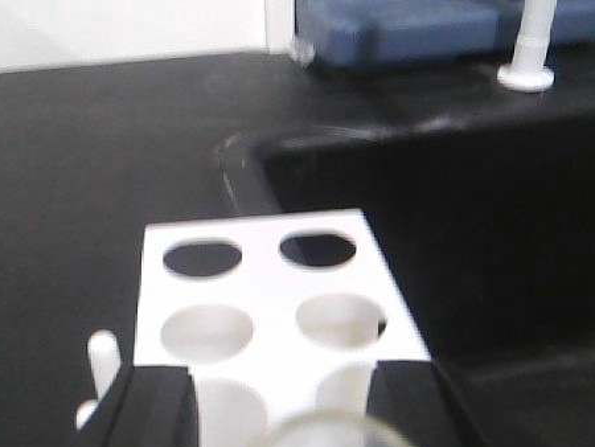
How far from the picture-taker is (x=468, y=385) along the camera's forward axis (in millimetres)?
106

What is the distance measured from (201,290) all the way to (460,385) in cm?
8.9

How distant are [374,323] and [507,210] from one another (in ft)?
1.292

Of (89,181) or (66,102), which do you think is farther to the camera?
(66,102)

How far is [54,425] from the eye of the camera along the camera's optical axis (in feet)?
0.848

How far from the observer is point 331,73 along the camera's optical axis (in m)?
0.569

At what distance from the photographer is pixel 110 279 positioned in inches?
13.23

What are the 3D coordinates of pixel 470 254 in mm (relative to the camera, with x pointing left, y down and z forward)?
(-143, 26, 550)

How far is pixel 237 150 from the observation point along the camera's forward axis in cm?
45.5

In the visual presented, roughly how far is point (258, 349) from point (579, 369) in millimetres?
556

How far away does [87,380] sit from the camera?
278mm

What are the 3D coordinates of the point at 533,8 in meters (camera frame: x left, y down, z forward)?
(-0.179, -0.163, 0.510)

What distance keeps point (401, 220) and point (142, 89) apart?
240 mm

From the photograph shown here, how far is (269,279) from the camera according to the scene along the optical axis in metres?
0.182

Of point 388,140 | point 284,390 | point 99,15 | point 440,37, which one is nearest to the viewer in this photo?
point 284,390

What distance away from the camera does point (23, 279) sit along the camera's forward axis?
337 mm

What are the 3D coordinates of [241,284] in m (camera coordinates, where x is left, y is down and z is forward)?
(0.015, 0.017, 0.180)

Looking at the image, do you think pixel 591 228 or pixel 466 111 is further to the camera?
pixel 591 228

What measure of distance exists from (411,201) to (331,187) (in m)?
0.070

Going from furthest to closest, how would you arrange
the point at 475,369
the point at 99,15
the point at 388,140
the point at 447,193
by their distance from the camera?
the point at 475,369, the point at 99,15, the point at 447,193, the point at 388,140

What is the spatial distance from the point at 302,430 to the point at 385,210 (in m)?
0.418

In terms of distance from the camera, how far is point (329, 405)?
151 millimetres

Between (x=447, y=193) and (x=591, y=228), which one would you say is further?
(x=591, y=228)
